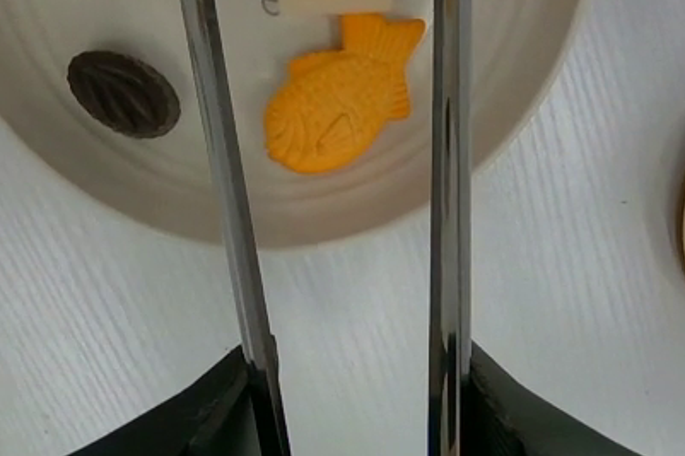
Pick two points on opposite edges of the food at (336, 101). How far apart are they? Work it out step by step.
Physical size ≈ 6.5 cm
Opposite edges: (272, 158), (424, 23)
Size in the image = √((424 − 272)² + (158 − 23)²) = 203 px
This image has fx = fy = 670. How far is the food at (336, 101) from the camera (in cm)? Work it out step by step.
Depth = focal length × physical size ÷ size in the image = 670 × 6.5 ÷ 203 = 21.5 cm
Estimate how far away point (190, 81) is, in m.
0.220
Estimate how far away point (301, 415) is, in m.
0.262
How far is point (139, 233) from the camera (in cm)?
23.7
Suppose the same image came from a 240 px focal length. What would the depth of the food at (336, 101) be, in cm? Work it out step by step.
Depth = focal length × physical size ÷ size in the image = 240 × 6.5 ÷ 203 = 7.7 cm
